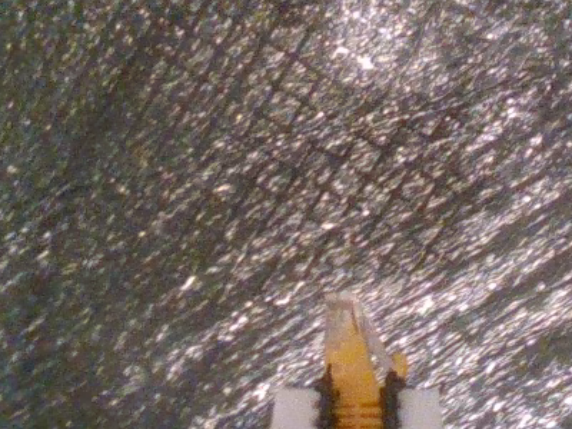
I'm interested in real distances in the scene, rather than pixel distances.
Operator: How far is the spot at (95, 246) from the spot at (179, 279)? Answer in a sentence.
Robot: Measured in 3D, the distance from the spot at (95, 246) to the spot at (179, 279) is 2.6 cm.
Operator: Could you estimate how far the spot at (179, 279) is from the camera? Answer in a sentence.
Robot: The distance between the lens and the spot at (179, 279) is 25.9 cm.
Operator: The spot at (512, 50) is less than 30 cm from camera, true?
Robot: yes
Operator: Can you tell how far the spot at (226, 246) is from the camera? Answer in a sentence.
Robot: The distance between the camera and the spot at (226, 246) comes out to 25.7 cm.
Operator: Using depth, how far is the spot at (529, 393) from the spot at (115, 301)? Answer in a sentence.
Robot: As the crow flies, the spot at (529, 393) to the spot at (115, 301) is 12.8 cm.
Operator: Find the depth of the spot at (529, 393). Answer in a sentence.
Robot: The distance between the camera and the spot at (529, 393) comes out to 26.2 cm.
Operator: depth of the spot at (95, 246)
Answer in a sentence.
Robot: Measured from the camera, the spot at (95, 246) is 25.7 cm away.
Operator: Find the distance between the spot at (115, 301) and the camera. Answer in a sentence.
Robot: The camera is separated from the spot at (115, 301) by 26.1 cm.
